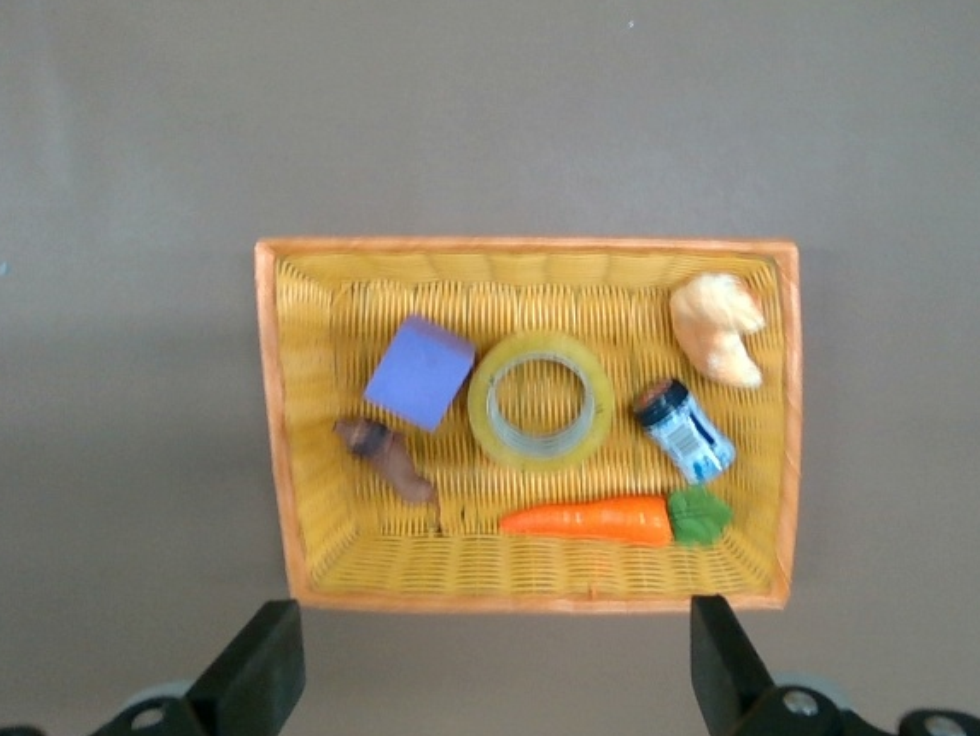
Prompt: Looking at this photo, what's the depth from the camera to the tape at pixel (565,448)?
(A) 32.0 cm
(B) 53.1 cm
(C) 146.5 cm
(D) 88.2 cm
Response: B

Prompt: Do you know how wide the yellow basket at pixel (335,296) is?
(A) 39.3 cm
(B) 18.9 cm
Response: A

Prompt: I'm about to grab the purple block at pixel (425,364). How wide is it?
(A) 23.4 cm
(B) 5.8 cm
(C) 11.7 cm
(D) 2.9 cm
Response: B

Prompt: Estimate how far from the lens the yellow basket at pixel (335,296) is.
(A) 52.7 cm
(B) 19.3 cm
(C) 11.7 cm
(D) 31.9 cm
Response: A

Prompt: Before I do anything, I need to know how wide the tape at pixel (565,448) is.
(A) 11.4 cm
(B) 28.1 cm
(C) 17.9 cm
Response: A

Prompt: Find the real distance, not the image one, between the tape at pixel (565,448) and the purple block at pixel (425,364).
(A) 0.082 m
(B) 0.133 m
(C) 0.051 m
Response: B

